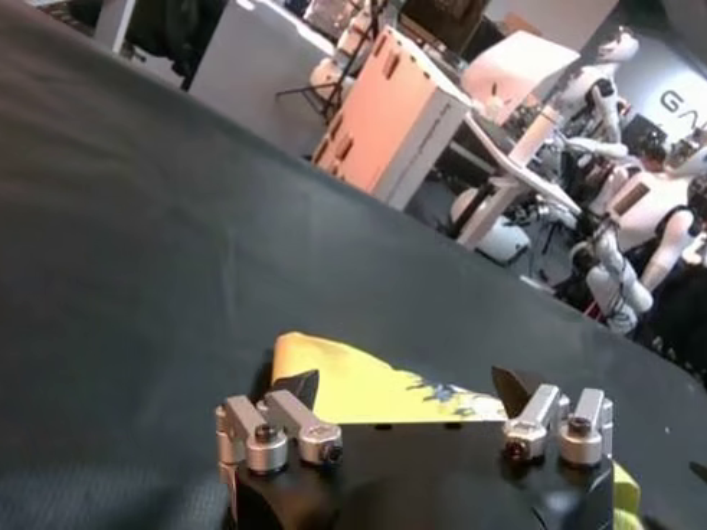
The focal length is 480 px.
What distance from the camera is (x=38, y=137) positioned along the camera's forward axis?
36.0 centimetres

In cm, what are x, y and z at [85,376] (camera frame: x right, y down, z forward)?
(-13.4, 5.6, 24.6)

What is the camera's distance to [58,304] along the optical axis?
26.8cm

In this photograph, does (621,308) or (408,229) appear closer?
(408,229)

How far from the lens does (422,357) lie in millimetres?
410

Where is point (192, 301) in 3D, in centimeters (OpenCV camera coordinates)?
(-10.5, 2.4, 31.9)

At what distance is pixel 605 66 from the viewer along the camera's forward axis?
2.644 metres

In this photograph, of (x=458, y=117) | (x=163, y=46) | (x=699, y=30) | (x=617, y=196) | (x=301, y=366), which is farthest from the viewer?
(x=699, y=30)

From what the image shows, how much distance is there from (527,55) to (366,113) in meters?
1.480

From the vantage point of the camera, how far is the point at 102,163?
377 millimetres

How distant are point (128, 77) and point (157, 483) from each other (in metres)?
0.420

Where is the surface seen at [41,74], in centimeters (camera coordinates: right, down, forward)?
(-26.4, -16.2, 42.0)

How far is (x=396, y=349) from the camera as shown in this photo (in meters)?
0.400

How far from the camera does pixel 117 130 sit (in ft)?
1.376

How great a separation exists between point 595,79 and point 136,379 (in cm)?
298.9

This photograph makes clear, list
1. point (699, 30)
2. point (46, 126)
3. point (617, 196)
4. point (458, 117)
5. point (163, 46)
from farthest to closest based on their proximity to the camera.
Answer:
point (699, 30)
point (617, 196)
point (163, 46)
point (458, 117)
point (46, 126)

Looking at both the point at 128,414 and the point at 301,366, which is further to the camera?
the point at 301,366

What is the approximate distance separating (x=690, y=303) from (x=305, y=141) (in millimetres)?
2627

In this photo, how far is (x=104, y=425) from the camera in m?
0.232

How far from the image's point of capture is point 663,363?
77.5cm

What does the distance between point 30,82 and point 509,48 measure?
2.840m

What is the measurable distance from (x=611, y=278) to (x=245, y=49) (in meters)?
3.036

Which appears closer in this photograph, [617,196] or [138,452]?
[138,452]
